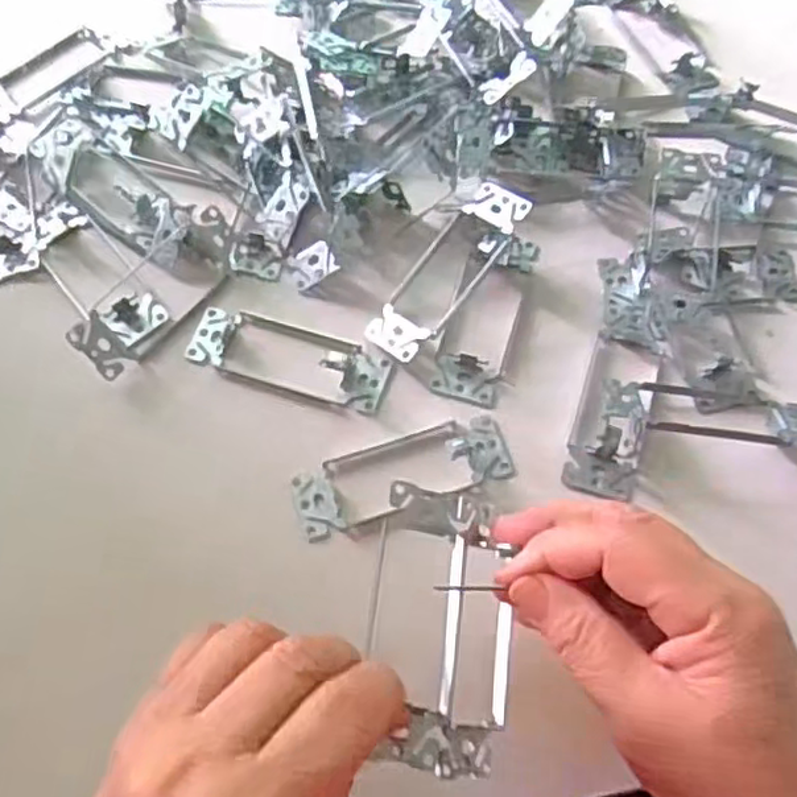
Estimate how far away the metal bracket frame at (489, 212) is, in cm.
43.0
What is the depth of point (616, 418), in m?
0.387
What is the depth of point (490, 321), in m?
0.419
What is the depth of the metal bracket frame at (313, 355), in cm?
42.0
